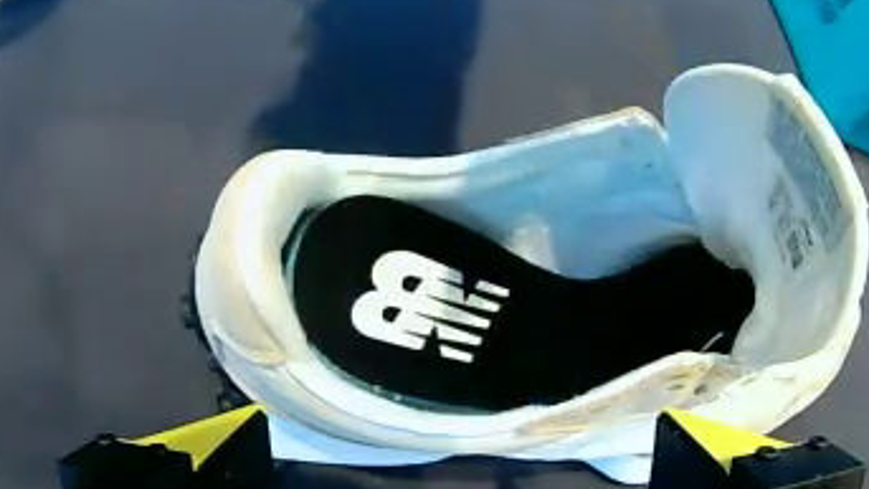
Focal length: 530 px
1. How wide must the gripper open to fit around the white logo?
2.7 centimetres
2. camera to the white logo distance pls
15.3 centimetres
